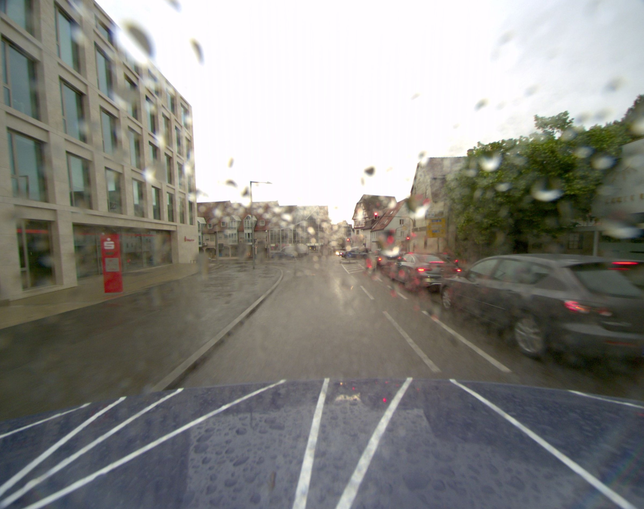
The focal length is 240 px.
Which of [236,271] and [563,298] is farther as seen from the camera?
[236,271]

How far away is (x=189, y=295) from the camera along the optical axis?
31.3ft

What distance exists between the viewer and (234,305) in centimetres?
746

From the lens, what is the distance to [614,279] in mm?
3099

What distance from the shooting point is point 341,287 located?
1072cm

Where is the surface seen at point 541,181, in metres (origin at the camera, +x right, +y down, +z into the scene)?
(12.95, -4.26, 14.13)

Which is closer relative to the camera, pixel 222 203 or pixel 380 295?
pixel 380 295

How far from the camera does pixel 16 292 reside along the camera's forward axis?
10520 mm

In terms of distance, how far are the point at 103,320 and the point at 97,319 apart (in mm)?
376

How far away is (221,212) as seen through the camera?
200 feet

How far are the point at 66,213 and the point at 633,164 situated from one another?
30452mm

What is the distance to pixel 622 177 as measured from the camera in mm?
13605

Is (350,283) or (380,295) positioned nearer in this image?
(380,295)

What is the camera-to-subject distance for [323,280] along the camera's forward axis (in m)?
13.9

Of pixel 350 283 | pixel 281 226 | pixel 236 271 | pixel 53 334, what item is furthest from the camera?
pixel 281 226

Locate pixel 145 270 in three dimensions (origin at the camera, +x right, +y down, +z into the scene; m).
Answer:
(-14.62, 1.37, 20.64)

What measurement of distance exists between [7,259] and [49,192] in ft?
12.8

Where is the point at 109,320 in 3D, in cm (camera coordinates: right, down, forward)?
(-532, 164, 624)

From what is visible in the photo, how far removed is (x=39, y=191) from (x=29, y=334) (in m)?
11.4

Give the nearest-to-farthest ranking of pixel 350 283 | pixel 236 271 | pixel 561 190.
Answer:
pixel 350 283 → pixel 561 190 → pixel 236 271

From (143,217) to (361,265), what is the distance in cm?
1943

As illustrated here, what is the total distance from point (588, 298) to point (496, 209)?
50.8ft

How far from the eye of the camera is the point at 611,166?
13.8 meters
